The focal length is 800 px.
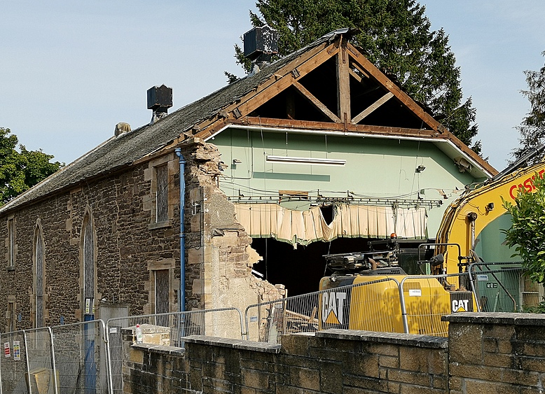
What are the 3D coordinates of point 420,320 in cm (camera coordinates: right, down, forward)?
(197, 164, 1061)

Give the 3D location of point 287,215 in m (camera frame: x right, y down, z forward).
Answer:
(0.41, 0.51, 21.63)

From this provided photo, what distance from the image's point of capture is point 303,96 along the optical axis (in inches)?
904

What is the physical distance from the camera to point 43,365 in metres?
19.1

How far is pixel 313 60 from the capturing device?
2207cm

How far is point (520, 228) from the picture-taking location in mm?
9326

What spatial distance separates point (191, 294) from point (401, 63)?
31975mm

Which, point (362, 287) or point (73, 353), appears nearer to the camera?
point (362, 287)

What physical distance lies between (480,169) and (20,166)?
92.0 ft

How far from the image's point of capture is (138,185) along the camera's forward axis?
69.7ft

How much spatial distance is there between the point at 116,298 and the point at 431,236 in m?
9.74

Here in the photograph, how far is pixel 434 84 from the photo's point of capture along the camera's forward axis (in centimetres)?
5021

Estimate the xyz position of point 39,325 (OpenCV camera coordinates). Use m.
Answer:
(-8.63, 4.75, 29.25)

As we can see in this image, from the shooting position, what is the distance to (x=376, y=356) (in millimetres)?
5729

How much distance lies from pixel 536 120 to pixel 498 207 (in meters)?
29.4

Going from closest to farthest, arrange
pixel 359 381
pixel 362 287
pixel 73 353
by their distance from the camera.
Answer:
pixel 359 381 → pixel 362 287 → pixel 73 353

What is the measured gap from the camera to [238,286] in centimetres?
1838

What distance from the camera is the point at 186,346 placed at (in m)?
8.41

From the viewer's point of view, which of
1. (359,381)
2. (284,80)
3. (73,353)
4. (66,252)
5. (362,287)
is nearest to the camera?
(359,381)

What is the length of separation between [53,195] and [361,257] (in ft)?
55.6

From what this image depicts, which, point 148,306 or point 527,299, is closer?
point 527,299

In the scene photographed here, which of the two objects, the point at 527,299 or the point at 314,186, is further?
the point at 314,186

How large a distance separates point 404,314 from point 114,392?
7748 millimetres
